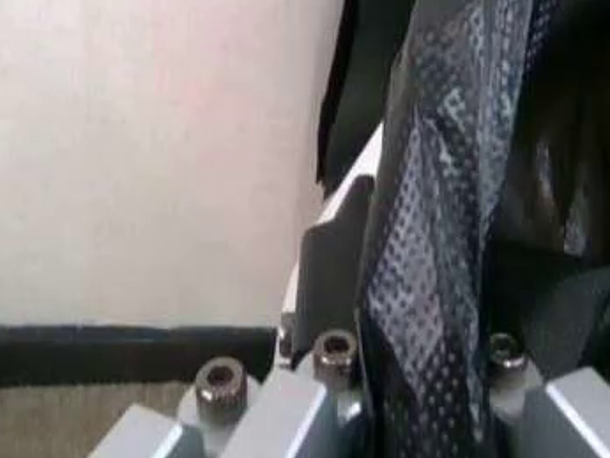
more distant of pixel (91, 174) / pixel (220, 391):
pixel (91, 174)
greater camera distance (pixel (80, 336), pixel (22, 236)):
pixel (80, 336)
nearer item, pixel (128, 209) vs pixel (584, 450):
pixel (584, 450)
